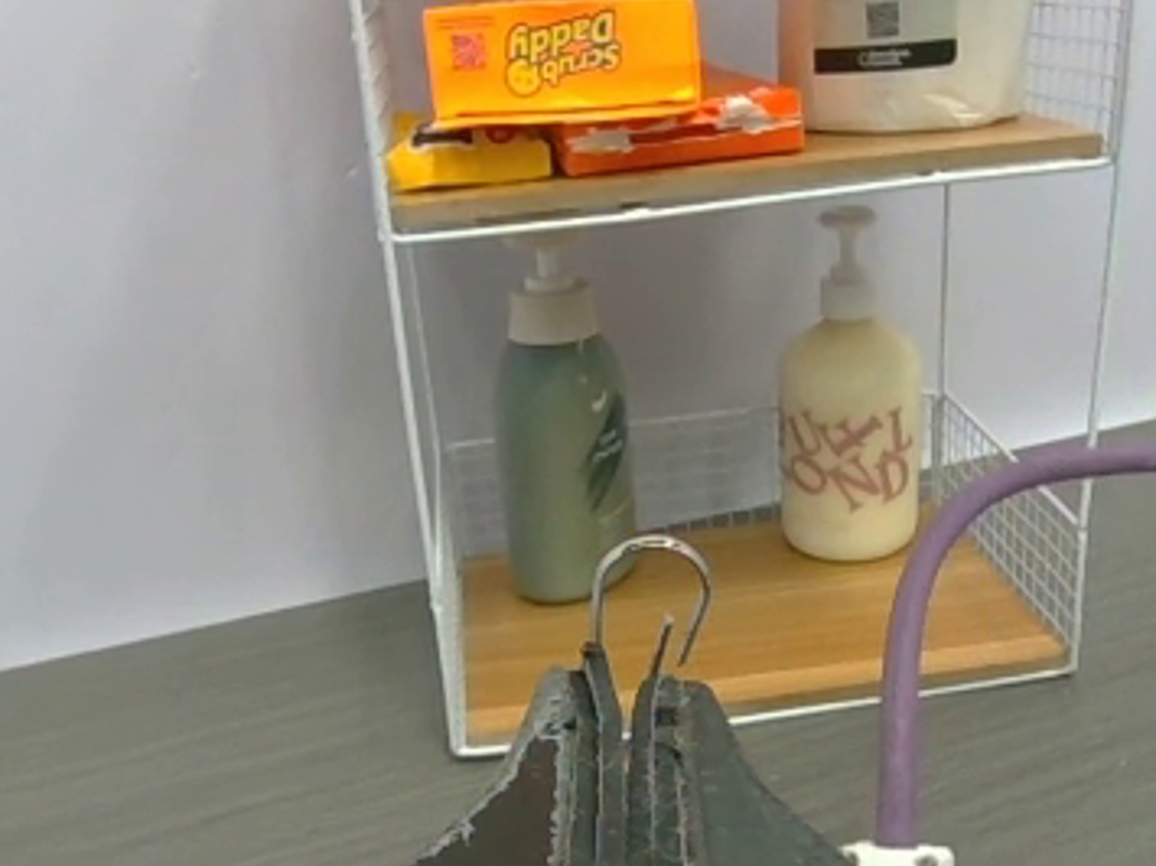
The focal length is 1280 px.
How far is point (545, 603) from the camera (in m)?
0.69
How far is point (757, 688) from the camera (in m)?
0.60
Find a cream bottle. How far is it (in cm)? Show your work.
Position in the image: (848, 421)
Edge pixels: (779, 384), (919, 384)
Span in the image = 919 - 779 = 140 px
True span ≈ 7.4 cm
Distance = focal length · true span / span in the image = 1280 · 7.4 / 140 = 67.7 cm
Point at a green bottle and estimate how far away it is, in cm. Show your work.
Position in the image: (561, 450)
Edge pixels: (494, 428), (627, 419)
Span in the image = √((627 - 494)² + (428 - 419)²) = 133 px
True span ≈ 6.8 cm
Distance = focal length · true span / span in the image = 1280 · 6.8 / 133 = 65.4 cm
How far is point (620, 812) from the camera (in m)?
0.10
